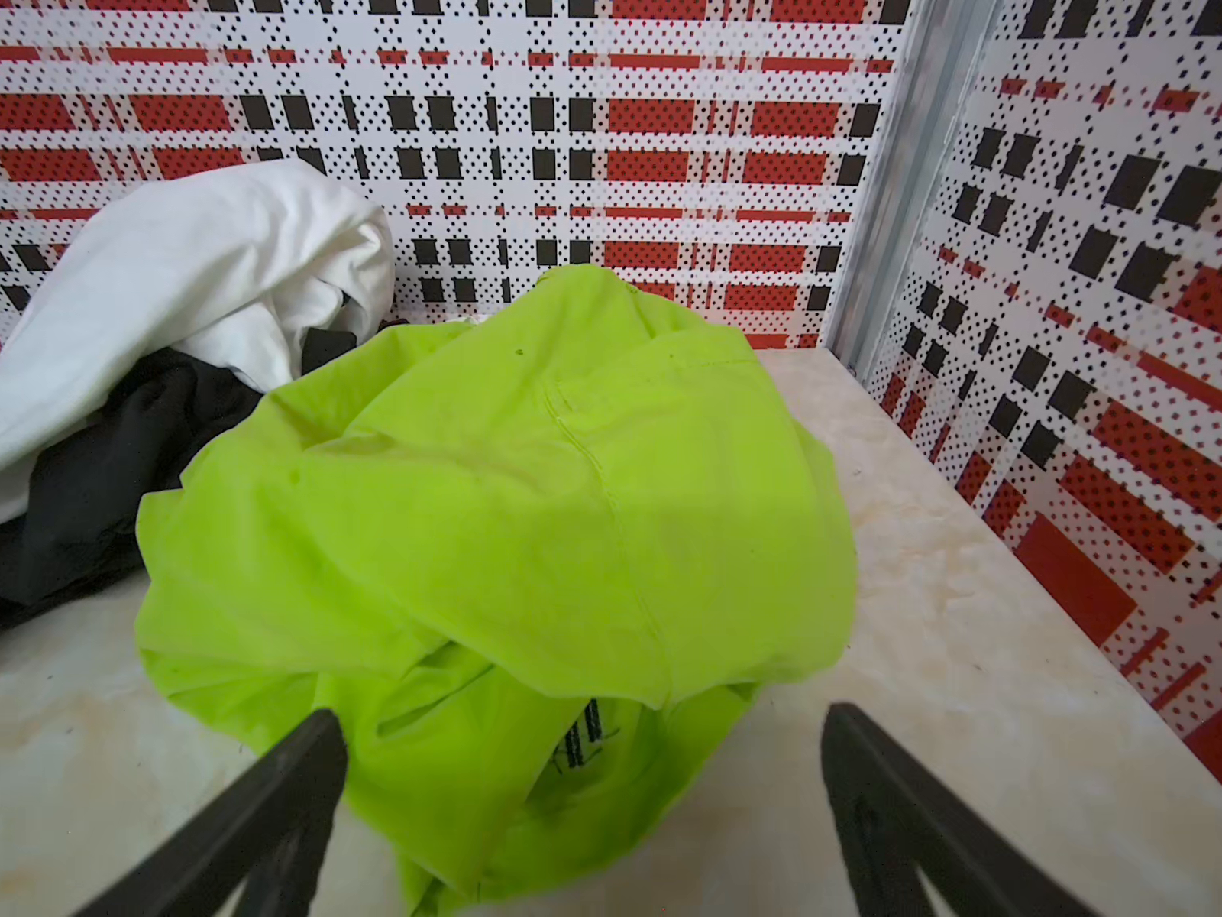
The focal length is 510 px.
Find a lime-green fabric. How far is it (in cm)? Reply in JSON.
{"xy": [526, 513], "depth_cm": 13.5}
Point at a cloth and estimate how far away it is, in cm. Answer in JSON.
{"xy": [63, 549], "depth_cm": 21.5}
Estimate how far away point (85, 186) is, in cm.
41.4
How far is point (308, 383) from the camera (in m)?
0.179
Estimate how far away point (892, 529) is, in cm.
29.1
